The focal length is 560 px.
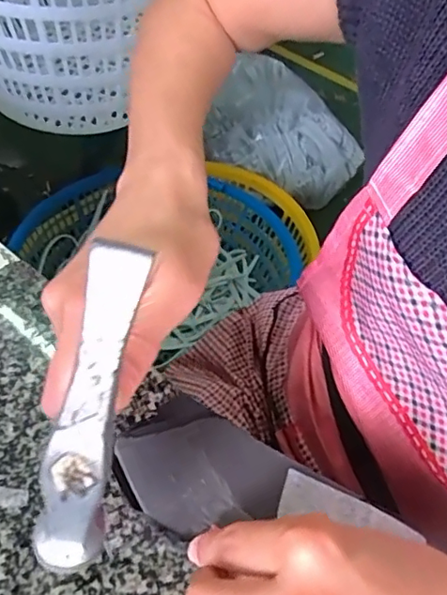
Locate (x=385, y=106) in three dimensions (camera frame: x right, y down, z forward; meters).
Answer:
(0.083, -0.098, 0.275)

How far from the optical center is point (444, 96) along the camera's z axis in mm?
227

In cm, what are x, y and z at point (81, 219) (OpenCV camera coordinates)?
(-28.2, -15.7, 109.2)

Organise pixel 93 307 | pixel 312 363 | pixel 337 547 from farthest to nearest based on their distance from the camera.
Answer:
1. pixel 312 363
2. pixel 337 547
3. pixel 93 307

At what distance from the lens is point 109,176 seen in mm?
1099

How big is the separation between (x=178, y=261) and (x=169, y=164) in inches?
2.46

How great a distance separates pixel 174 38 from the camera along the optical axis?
0.335 metres

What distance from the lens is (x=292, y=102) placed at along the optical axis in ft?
4.723

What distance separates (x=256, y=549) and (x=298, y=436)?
218mm

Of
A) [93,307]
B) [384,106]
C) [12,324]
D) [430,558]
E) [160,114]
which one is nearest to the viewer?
[93,307]

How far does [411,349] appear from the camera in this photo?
0.292m

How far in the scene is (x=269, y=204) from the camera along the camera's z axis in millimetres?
1190

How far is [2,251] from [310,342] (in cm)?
25.2

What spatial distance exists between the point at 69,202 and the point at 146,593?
894mm

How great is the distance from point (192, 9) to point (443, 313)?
9.72 inches

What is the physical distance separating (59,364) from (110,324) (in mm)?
56

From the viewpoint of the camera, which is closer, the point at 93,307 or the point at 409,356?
the point at 93,307

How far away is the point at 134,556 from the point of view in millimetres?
294

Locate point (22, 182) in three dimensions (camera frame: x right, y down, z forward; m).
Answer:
(-0.557, -0.320, 1.511)

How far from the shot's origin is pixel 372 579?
0.220 metres

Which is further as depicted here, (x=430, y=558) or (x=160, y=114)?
(x=160, y=114)

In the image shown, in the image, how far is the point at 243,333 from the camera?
0.538m
